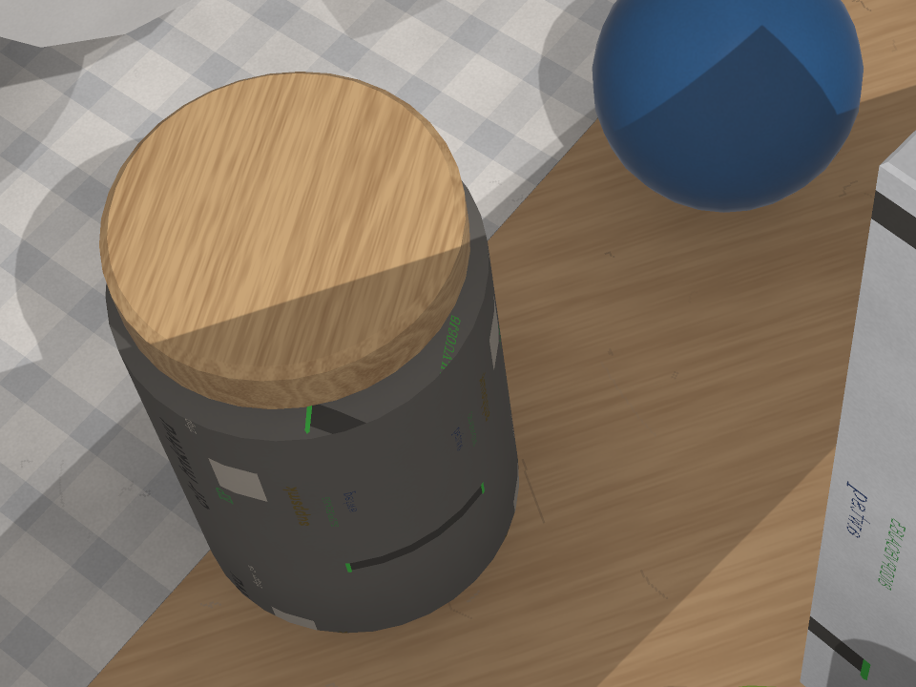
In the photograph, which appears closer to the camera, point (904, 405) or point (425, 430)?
point (904, 405)

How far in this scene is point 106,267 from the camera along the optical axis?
1.284 ft

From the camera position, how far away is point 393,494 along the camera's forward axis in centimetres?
41.9

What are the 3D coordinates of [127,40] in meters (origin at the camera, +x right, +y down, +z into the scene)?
(-0.093, -0.085, 0.576)

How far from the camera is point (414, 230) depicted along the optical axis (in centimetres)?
38.8

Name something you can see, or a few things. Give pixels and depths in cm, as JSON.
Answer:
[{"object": "ball", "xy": [727, 95], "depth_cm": 47.8}]

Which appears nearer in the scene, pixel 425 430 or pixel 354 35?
pixel 425 430

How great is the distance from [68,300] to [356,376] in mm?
174

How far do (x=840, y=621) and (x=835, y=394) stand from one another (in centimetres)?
9.3

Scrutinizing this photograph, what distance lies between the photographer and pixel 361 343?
0.377 meters

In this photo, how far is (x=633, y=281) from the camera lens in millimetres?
522

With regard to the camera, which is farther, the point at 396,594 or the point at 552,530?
the point at 552,530

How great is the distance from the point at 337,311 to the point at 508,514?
0.113 metres

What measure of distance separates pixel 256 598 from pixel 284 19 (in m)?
0.180

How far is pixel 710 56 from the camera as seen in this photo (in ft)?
1.568

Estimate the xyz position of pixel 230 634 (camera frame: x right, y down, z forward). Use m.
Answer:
(-0.054, 0.069, 0.483)

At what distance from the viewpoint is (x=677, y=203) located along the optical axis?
533mm

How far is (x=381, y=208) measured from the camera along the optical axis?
1.284 feet
